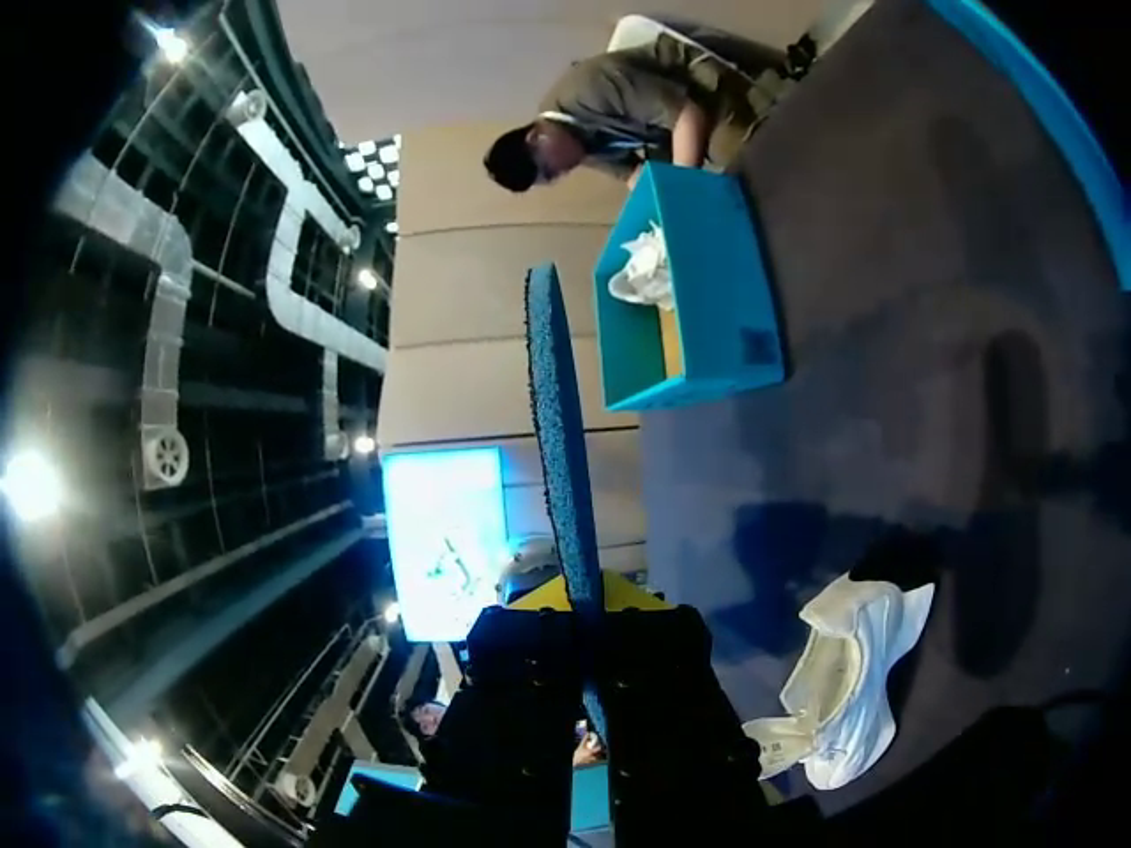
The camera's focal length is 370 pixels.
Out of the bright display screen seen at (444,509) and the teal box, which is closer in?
the teal box
